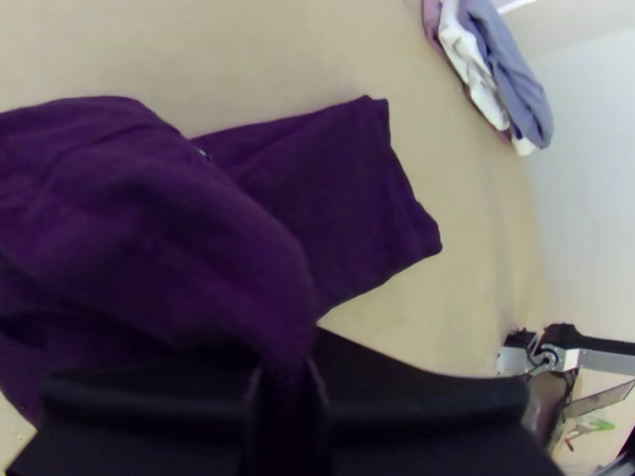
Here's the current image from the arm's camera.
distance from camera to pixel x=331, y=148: 12 inches
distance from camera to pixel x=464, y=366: 18 inches
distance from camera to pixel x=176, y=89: 10 inches
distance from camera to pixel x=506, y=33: 18 inches
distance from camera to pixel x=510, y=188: 24 inches
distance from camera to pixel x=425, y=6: 19 inches
